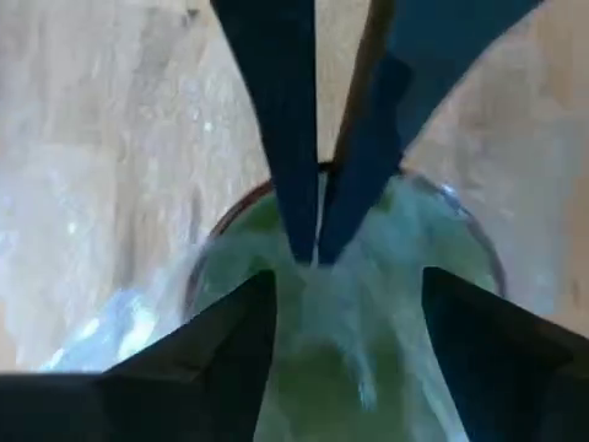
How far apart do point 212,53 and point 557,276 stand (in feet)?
0.710

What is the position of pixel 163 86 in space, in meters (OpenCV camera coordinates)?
(-0.066, -0.068, 0.207)

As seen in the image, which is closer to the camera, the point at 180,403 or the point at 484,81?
the point at 180,403

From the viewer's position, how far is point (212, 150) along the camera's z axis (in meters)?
0.207

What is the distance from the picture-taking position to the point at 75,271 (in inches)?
8.18

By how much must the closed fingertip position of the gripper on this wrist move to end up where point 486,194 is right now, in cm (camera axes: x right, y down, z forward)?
(8.5, -3.3, 9.7)

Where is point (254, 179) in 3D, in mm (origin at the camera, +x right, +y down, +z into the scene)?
(-20, -21, 207)

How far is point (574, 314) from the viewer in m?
0.205

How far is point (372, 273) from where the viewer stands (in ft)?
0.399

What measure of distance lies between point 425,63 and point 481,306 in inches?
1.90

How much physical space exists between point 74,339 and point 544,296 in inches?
9.71

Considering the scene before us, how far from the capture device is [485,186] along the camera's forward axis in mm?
205

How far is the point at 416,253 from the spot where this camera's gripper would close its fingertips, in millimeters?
26

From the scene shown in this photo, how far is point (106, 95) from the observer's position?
207 millimetres

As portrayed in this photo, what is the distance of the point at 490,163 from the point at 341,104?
3.33 inches

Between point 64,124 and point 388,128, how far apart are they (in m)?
0.192

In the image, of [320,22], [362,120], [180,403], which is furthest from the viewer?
[320,22]

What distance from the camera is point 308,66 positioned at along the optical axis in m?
0.067

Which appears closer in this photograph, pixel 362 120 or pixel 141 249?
pixel 362 120

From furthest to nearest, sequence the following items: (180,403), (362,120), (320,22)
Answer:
(320,22) > (362,120) > (180,403)

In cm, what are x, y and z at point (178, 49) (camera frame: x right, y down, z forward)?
(-5.9, -8.7, 20.7)

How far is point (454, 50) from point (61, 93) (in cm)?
20.7

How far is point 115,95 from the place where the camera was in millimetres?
207

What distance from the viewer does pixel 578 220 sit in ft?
0.672

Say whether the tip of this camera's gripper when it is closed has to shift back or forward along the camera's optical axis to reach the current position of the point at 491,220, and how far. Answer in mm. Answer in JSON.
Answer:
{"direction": "forward", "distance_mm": 97}

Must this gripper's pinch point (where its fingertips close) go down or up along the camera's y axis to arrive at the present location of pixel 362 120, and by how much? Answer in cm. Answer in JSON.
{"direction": "up", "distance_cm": 3.7}

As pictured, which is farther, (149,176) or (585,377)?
(149,176)
